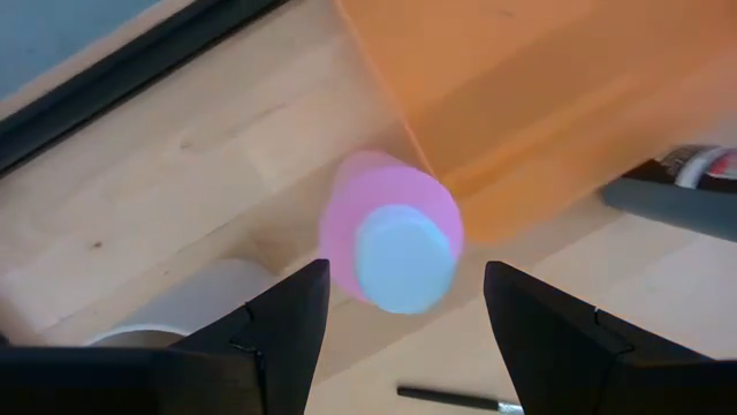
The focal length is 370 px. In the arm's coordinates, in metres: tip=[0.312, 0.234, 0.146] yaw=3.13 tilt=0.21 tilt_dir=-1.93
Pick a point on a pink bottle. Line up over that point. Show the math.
Pink bottle: pixel (392, 235)
Going straight down, the gripper lands at: (406, 276)
Gap right in the picture ≈ -0.006 m
Gap up in the picture ≈ 0.014 m
Picture right, in the arm's axes = (cos(yaw), sin(yaw)) = (cos(3.13), sin(3.13)) = (-1.000, 0.012)
Picture up, in the arm's axes = (-sin(yaw), cos(yaw)) = (-0.012, -1.000)
Move = gap right × picture right + gap up × picture up = -0.006 × (-1.000, 0.012) + 0.014 × (-0.012, -1.000) = (0.006, -0.014) m
Goal = tip + move = (0.312, 0.234) + (0.006, -0.014) = (0.318, 0.220) m
Length of the move = √(0.006² + (-0.014)²) = 0.015 m
Already lined up (within 0.02 m)? 0.015 < 0.02, so yes
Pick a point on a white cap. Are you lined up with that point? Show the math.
White cap: pixel (401, 258)
Going straight down, the gripper lands at: (406, 276)
Gap right in the picture ≈ -0.003 m
Gap up in the picture ≈ 0.008 m
Picture right, in the arm's axes = (cos(yaw), sin(yaw)) = (cos(3.13), sin(3.13)) = (-1.000, 0.012)
Picture up, in the arm's axes = (-sin(yaw), cos(yaw)) = (-0.012, -1.000)
Move = gap right × picture right + gap up × picture up = -0.003 × (-1.000, 0.012) + 0.008 × (-0.012, -1.000) = (0.003, -0.008) m
Goal = tip + move = (0.312, 0.234) + (0.003, -0.008) = (0.315, 0.226) m
Length of the move = √(0.003² + (-0.008)²) = 0.009 m
Lined up (within 0.02 m)? 0.009 < 0.02, so yes
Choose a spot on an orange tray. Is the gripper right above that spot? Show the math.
Orange tray: pixel (541, 104)
Going straight down, the gripper lands at: (406, 276)
Gap right in the picture ≈ 0.116 m
Gap up in the picture ≈ 0.068 m
Picture right, in the arm's axes = (cos(yaw), sin(yaw)) = (cos(3.13), sin(3.13)) = (-1.000, 0.012)
Picture up, in the arm's axes = (-sin(yaw), cos(yaw)) = (-0.012, -1.000)
Move = gap right × picture right + gap up × picture up = 0.116 × (-1.000, 0.012) + 0.068 × (-0.012, -1.000) = (-0.117, -0.067) m
Goal = tip + move = (0.312, 0.234) + (-0.117, -0.067) = (0.195, 0.167) m
Length of the move = √((-0.117)² + (-0.067)²) = 0.135 m
Lined up (within 0.02 m)? 0.135 ≥ 0.02, so no
